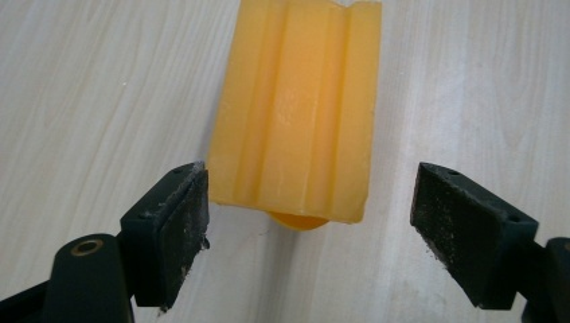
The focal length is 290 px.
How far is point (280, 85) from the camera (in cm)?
13.2
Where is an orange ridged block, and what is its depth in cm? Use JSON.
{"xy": [289, 156], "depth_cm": 12.3}
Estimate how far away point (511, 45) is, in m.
0.225
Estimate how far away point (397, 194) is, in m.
0.204
